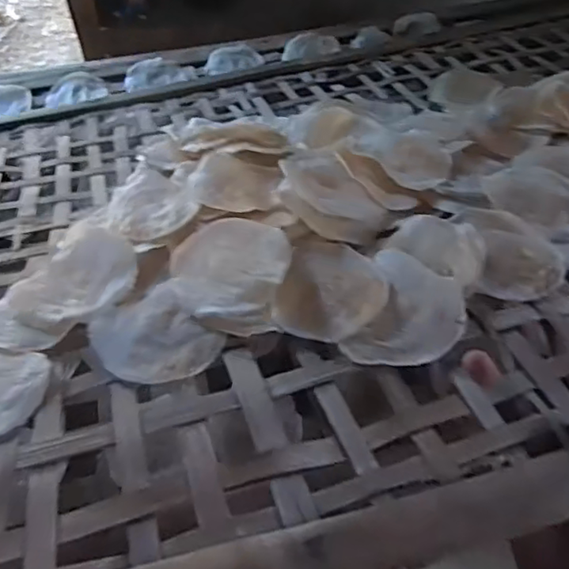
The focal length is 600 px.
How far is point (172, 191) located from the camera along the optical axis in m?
0.44

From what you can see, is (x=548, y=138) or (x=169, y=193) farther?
(x=548, y=138)

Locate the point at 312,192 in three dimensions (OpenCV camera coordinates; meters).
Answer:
(0.020, -0.065, 0.410)

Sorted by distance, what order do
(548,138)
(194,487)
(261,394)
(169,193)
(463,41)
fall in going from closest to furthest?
(194,487)
(261,394)
(169,193)
(548,138)
(463,41)

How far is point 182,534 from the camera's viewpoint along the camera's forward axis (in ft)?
0.88

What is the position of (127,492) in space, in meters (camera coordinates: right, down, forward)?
(-0.070, 0.091, 0.281)

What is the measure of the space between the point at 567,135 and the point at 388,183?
0.667 ft

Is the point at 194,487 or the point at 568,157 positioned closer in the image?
the point at 194,487

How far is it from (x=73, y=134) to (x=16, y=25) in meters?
2.30

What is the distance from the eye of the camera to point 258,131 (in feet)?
1.76

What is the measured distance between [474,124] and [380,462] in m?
0.34

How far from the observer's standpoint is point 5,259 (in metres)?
0.43

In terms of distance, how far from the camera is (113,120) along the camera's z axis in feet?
2.15

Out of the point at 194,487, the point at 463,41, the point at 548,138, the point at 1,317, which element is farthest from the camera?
the point at 463,41

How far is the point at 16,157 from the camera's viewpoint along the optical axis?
594 mm

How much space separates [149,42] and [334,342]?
3.227 feet

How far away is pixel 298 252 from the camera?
39.0 centimetres

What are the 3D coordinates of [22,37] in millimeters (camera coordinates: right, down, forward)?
(-1138, -1068, 2413)

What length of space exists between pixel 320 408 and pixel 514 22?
2.350 ft

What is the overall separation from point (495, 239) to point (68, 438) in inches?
11.16

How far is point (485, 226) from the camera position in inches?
16.17

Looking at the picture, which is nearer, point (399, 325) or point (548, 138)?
point (399, 325)

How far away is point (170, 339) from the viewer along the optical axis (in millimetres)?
346
